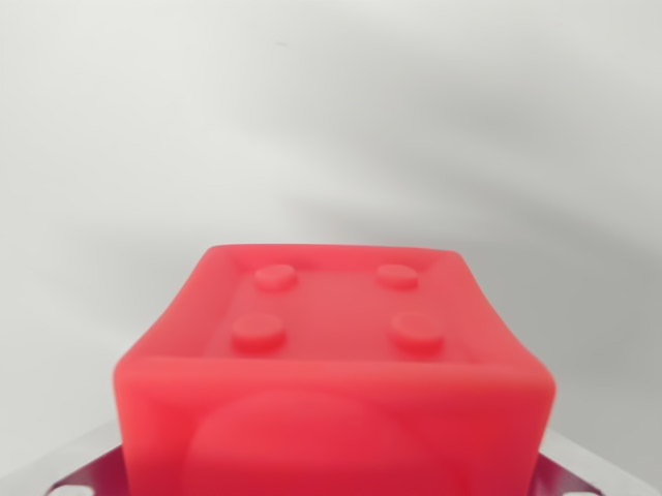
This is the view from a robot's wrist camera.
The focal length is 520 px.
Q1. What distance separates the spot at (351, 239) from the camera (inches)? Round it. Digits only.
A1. 7

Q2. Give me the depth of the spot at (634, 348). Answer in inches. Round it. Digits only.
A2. 8

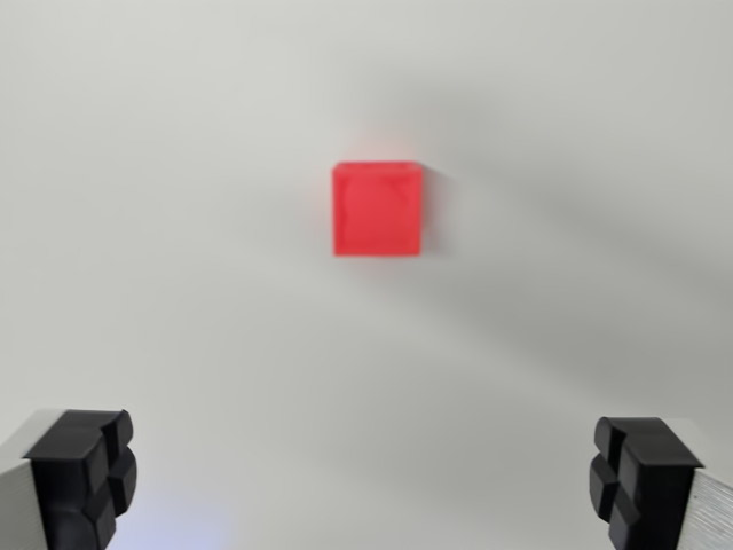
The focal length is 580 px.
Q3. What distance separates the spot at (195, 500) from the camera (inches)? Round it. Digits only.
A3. 18

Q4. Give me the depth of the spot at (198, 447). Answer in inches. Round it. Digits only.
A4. 18

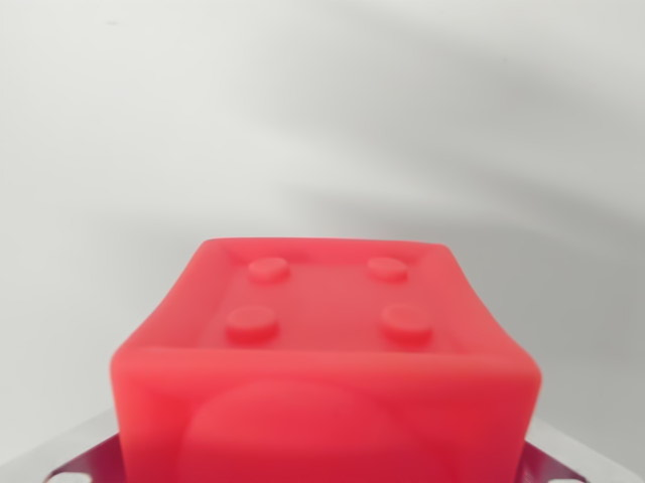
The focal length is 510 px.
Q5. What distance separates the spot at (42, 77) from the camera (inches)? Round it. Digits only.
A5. 7

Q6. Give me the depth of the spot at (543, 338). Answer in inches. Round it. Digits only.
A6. 8

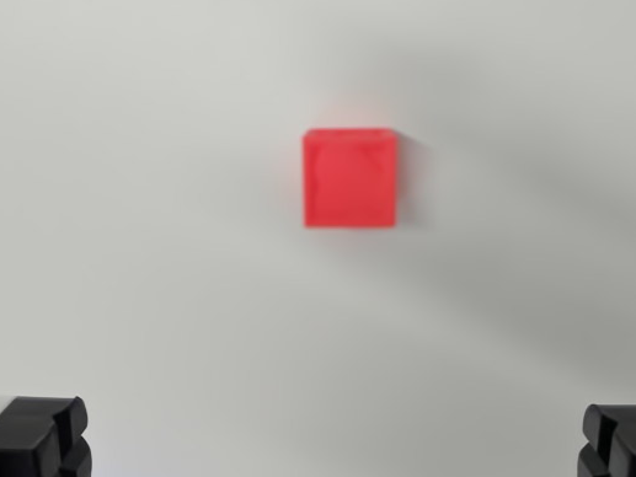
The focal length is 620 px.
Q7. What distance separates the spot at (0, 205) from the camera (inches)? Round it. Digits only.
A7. 17

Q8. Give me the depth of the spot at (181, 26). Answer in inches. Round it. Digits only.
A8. 16

